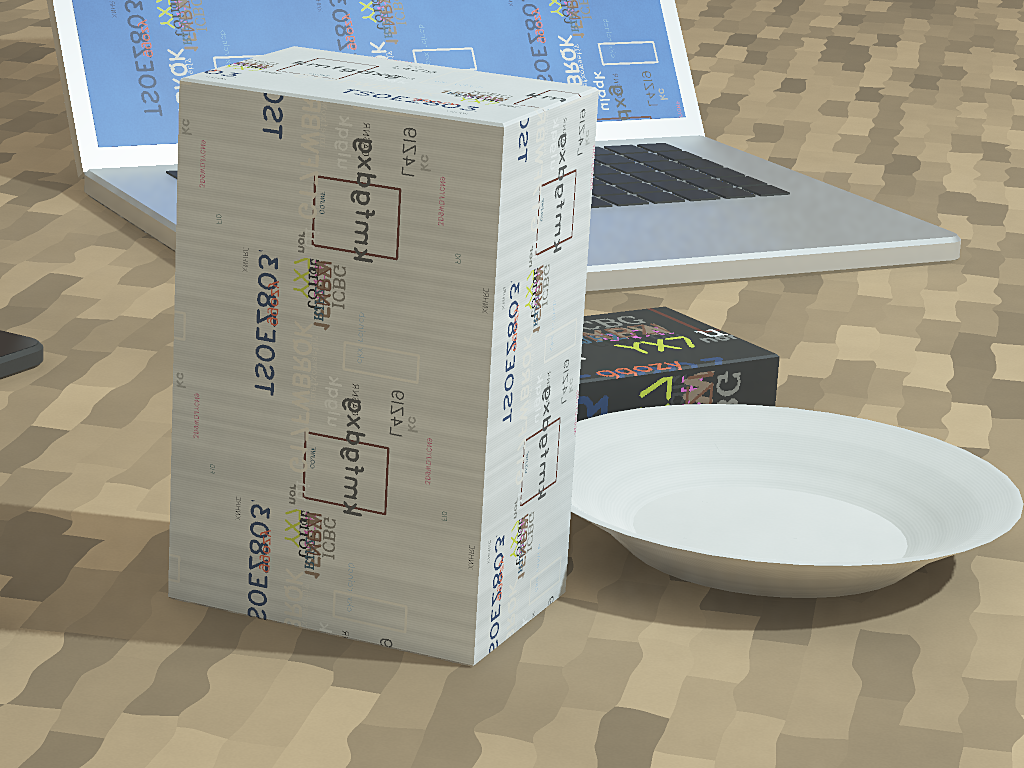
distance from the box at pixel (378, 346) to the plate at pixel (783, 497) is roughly 8 in
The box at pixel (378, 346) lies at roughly 28 in from the camera.
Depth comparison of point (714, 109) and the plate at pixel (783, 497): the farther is point (714, 109).
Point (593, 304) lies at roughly 43 in from the camera.
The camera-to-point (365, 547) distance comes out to 29 in.
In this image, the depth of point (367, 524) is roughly 29 in.
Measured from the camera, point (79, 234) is 46 in away.
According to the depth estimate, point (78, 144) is 49 in from the camera.
